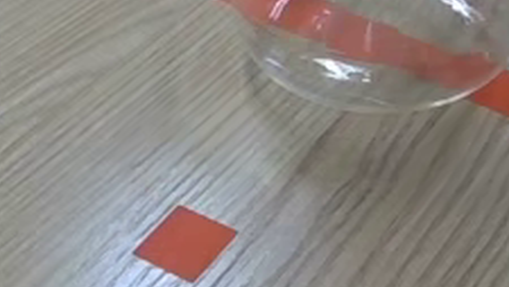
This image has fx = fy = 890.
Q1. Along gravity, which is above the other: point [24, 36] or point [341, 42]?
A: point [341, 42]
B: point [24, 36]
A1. A

